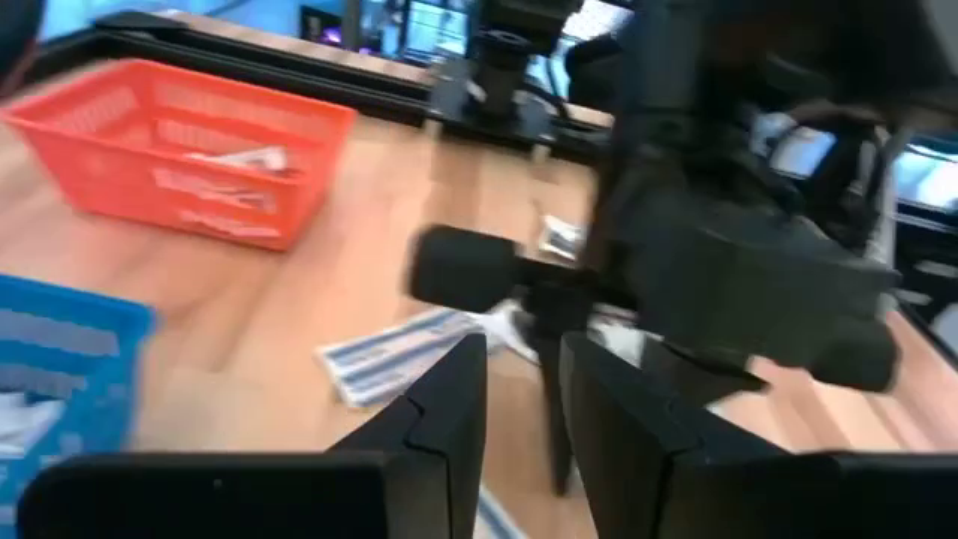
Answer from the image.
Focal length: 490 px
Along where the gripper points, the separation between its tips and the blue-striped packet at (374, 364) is 11 centimetres.
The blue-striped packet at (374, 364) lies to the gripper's left.
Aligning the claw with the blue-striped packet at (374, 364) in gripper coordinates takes 6 centimetres to the left and 7 centimetres down.
